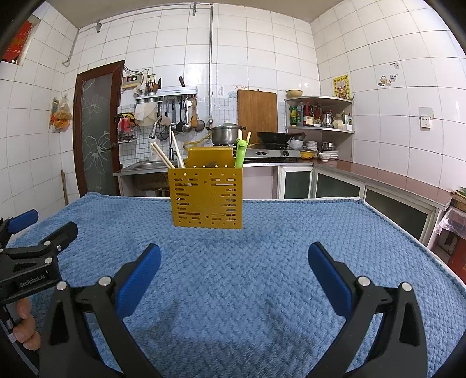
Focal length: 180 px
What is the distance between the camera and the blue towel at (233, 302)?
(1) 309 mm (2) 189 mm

(2) 189 mm

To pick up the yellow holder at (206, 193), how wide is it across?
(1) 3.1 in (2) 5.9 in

(2) 5.9 in

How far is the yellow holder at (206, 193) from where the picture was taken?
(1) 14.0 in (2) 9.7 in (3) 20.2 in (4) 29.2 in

(1) 14.0 in

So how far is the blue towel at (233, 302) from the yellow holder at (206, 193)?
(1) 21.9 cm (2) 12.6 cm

(1) 21.9 cm

